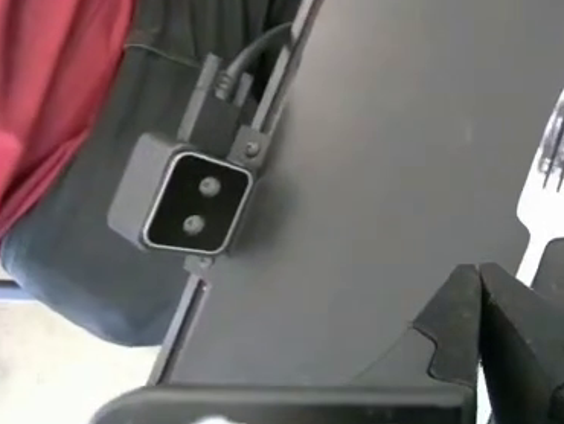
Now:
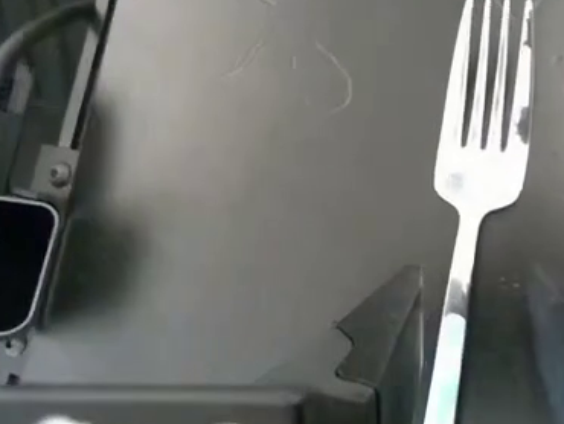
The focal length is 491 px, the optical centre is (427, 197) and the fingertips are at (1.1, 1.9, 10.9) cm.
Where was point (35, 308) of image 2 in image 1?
[229, 238]
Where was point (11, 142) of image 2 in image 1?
[232, 125]
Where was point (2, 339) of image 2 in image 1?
[203, 255]
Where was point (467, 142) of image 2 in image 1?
[546, 186]
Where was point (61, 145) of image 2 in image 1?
[253, 127]
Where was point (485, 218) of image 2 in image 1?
[550, 243]
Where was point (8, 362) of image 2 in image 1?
[199, 270]
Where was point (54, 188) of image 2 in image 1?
[247, 158]
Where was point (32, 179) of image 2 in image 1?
[231, 149]
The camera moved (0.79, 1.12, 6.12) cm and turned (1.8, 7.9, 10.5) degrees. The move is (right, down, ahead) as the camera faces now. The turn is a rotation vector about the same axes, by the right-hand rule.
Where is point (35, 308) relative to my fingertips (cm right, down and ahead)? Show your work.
Match in image 1: (229, 238)
Lens distortion: small
Corrected for the turn = (229, 238) rotated by (-1.8, -7.9, -10.5) degrees = (158, 301)
Disparity in x = 158 − 35 = 123 px
Pixels from centre = 158 − 427 = -269 px
Depth = (focal length × move right − pixels from centre × move ahead) ÷ disparity = (491 × 0.79 − (-269) × 6.12) ÷ 123 = (387.89 − (-1646.28)) ÷ 123 = 2034.17 ÷ 123 = 16.5 cm
Right of the camera ≈ -13.4 cm
Down from the camera ≈ 3.8 cm
Offset = (right, down, depth) − fingertips = (-13.4, 3.8, 16.5) − (1.1, 1.9, 10.9) = (-14.5, 1.9, 5.6) cm
Between the fingers? no
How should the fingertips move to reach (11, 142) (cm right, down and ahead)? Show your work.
Match in image 1: (232, 125)
Lens distortion: small
Corrected for the turn = (232, 125) rotated by (-1.8, -7.9, -10.5) degrees = (140, 182)
Disparity in x = 140 − 11 = 129 px
Pixels from centre = 140 − 427 = -287 px
Depth = (focal length × move right − pixels from centre × move ahead) ÷ disparity = (491 × 0.79 − (-287) × 6.12) ÷ 129 = (387.89 − (-1756.44)) ÷ 129 = 2144.33 ÷ 129 = 16.6 cm
Right of the camera ≈ -14.3 cm
Down from the camera ≈ -1.9 cm
Offset = (right, down, depth) − fingertips = (-14.3, -1.9, 16.6) − (1.1, 1.9, 10.9) = (-15.4, -3.8, 5.7) cm
Between the fingers? no
